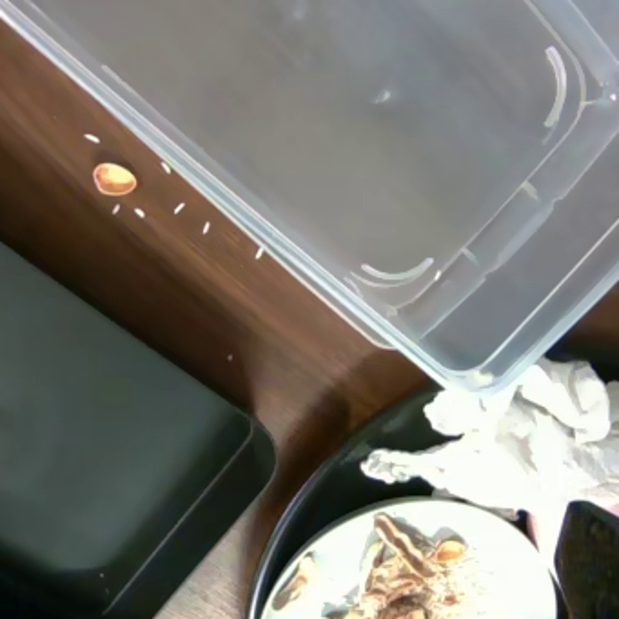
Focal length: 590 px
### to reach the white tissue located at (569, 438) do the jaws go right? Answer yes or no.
yes

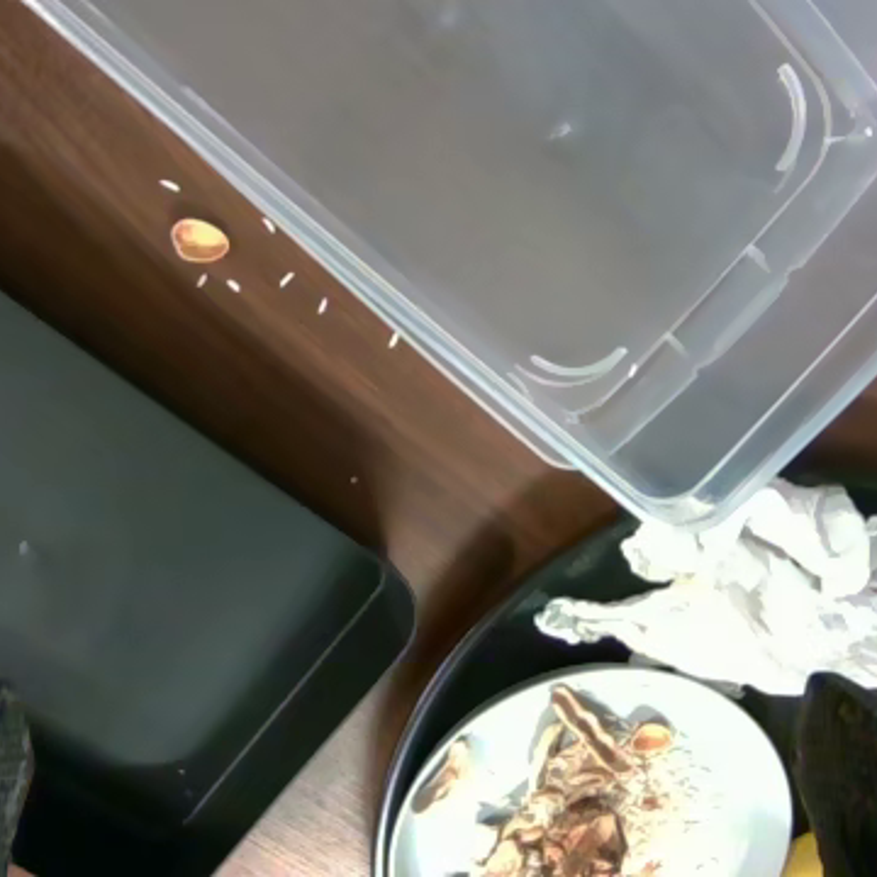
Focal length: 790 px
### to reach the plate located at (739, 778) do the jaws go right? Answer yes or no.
yes

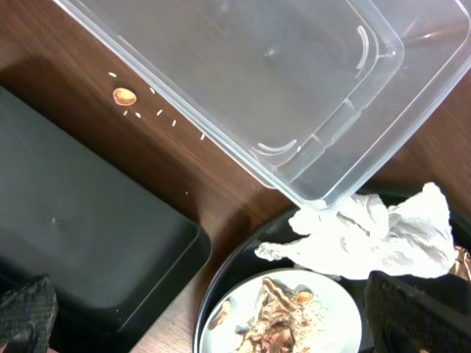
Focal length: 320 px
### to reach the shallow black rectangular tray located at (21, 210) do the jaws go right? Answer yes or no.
no

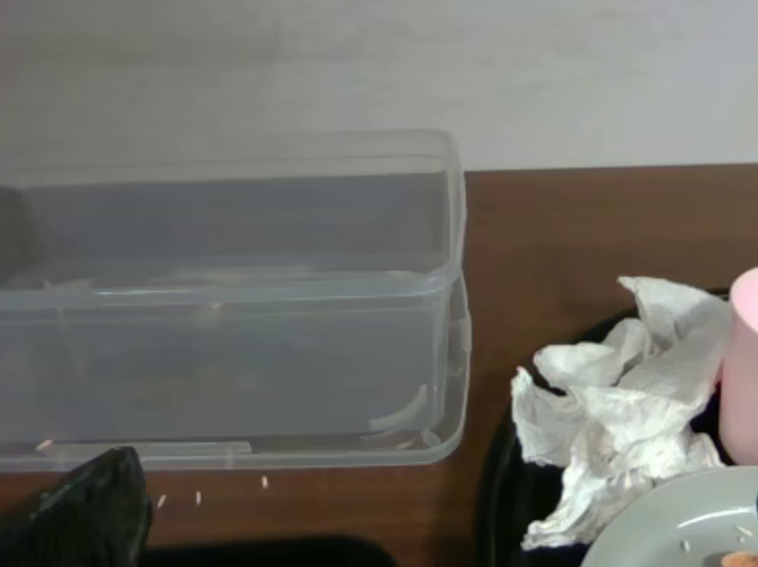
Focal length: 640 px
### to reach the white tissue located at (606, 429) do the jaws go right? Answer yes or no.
yes

